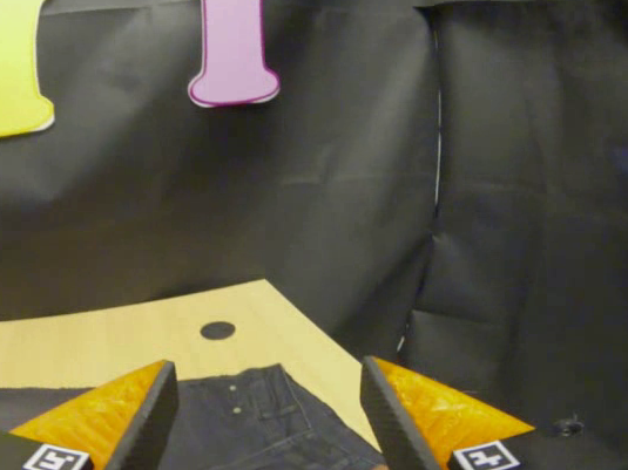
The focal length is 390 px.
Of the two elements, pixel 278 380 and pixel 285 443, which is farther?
pixel 278 380

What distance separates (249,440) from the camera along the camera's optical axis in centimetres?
31.9

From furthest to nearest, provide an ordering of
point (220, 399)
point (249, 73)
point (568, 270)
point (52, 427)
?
1. point (568, 270)
2. point (249, 73)
3. point (220, 399)
4. point (52, 427)

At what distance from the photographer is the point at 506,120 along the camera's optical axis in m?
0.643

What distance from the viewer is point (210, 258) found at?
2.105 ft

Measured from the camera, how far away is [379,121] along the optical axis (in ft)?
2.303

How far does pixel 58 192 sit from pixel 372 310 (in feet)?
2.269

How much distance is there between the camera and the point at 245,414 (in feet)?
1.162

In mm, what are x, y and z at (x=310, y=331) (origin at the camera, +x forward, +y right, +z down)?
(530, -3, 158)

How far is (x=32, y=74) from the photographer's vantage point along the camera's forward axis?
1.268 ft

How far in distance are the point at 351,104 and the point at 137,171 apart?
0.410 metres

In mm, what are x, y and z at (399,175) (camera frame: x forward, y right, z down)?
(755, 178, -136)

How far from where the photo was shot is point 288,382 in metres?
0.409

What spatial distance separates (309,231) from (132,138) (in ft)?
1.236

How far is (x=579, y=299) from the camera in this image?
63.1cm

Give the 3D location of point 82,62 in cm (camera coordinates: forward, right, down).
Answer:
(42.3, -33.2, -28.6)

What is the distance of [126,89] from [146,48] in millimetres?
81

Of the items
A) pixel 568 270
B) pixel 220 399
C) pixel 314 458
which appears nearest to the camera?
pixel 314 458

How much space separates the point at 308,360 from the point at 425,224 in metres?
0.480

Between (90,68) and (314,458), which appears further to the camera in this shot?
(90,68)

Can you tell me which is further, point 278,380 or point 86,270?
point 86,270

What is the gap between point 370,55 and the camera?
2.146ft

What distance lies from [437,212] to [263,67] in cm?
50.8
